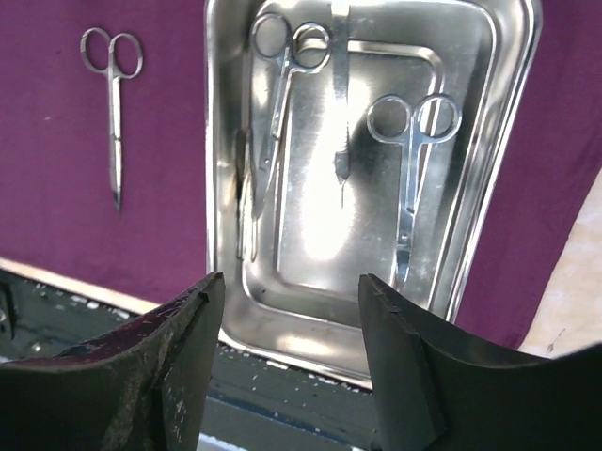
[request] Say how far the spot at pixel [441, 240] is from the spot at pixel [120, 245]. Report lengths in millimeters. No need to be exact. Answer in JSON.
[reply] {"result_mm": 260}
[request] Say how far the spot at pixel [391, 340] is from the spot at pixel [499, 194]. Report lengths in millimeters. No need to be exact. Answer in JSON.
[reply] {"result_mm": 168}
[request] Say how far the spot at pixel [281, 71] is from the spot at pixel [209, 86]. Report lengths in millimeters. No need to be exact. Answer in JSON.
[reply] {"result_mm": 53}
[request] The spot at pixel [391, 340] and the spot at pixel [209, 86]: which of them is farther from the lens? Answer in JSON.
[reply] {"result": "spot at pixel [209, 86]"}
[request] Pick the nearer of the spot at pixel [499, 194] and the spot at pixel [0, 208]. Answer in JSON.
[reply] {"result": "spot at pixel [499, 194]"}
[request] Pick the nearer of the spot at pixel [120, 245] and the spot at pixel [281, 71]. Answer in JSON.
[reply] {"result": "spot at pixel [281, 71]"}
